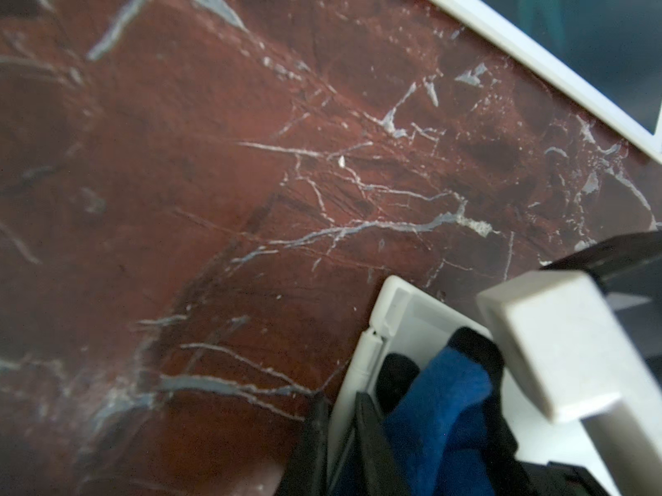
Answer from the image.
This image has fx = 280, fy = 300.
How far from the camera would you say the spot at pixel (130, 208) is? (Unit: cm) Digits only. 7.5
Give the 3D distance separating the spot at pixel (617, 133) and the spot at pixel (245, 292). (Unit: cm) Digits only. 20.5
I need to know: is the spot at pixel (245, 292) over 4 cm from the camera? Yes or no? Yes.
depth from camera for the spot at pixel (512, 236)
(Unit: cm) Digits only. 12.5
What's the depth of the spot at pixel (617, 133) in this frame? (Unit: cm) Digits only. 14.6
